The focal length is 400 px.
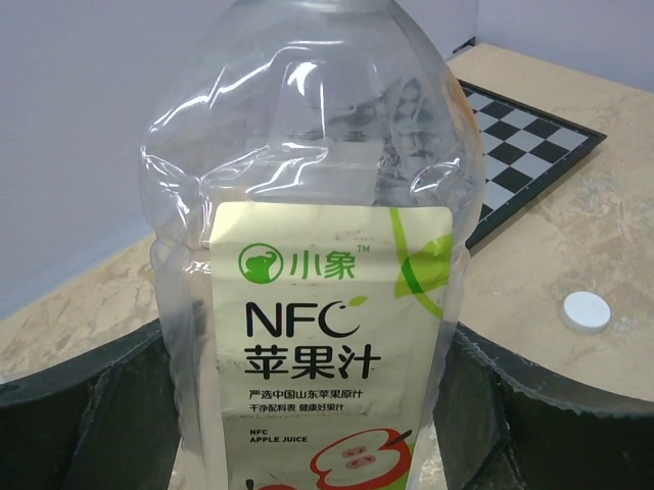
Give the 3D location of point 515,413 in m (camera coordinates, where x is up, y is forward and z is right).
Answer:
(-0.031, 0.073, 0.034)

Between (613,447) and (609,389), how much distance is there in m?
0.35

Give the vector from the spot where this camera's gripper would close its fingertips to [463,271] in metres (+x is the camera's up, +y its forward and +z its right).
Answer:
(0.001, 0.253, 0.139)

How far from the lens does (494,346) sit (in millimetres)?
102

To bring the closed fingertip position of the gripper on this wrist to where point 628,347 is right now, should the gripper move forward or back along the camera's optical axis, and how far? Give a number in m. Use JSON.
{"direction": "forward", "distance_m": 0.200}

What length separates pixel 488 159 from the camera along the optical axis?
502 mm

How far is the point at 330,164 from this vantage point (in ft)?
0.28

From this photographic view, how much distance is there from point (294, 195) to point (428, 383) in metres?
0.06

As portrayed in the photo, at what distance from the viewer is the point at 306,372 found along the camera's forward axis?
9.2 cm

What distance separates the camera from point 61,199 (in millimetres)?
498

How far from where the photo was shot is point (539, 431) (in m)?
0.07

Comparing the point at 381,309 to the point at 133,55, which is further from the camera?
the point at 133,55

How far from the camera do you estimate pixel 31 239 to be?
50.2 centimetres

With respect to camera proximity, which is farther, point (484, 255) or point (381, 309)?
point (484, 255)

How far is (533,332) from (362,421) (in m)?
0.33

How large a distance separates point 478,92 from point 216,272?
0.62 metres

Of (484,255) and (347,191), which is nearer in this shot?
(347,191)

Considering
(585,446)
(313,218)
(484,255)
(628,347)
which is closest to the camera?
(585,446)

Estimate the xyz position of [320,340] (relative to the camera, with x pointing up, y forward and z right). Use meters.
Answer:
(-0.021, 0.090, -0.003)

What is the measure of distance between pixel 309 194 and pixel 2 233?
562 millimetres

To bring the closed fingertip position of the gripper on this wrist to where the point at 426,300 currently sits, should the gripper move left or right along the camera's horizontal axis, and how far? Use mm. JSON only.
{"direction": "right", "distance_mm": 29}

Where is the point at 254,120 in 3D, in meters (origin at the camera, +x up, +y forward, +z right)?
(0.029, 0.090, -0.018)

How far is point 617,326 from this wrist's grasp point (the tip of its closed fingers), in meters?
0.35

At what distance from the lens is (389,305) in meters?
0.09

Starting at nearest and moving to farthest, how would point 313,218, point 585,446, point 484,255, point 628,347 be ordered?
point 585,446 → point 313,218 → point 628,347 → point 484,255

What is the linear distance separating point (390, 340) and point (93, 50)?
1.644 ft

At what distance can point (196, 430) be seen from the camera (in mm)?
107
